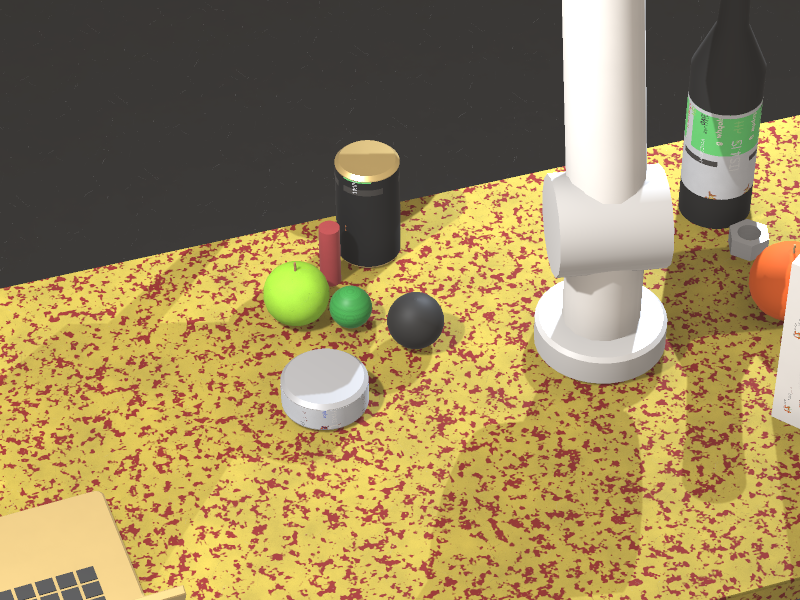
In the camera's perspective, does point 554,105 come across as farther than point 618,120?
Yes

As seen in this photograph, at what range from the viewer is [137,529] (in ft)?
7.247

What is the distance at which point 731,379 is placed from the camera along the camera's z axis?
92.51 inches

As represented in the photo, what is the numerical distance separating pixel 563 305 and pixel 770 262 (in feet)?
0.691

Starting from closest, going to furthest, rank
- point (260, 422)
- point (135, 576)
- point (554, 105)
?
point (135, 576), point (260, 422), point (554, 105)

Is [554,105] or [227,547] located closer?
[227,547]

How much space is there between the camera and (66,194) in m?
4.032

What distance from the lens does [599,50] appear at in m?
2.181

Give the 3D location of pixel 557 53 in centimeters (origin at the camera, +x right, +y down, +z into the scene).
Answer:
(28.3, -44.4, 431.6)

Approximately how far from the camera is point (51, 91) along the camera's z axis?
167.10 inches

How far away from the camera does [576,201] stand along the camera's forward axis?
2240 millimetres

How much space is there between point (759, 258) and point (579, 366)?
0.220 metres

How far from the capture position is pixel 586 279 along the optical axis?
229.5cm

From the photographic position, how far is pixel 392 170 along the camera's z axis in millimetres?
2405

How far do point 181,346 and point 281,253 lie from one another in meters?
0.169

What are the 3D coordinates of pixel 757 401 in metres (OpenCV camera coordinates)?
(0.347, 0.098, 2.327)

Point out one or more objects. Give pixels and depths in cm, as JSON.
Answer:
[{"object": "nut", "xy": [747, 239], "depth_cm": 250.5}, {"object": "cylinder", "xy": [330, 252], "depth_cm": 242.5}]

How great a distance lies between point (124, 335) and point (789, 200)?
28.36 inches
